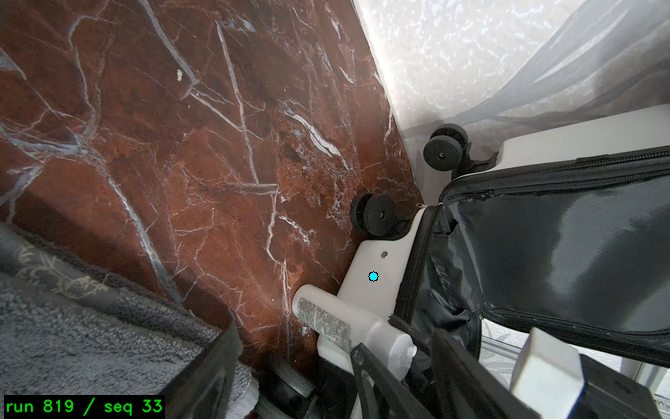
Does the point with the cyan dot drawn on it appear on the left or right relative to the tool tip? Right.
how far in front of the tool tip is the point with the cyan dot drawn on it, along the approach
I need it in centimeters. 17.0 cm.
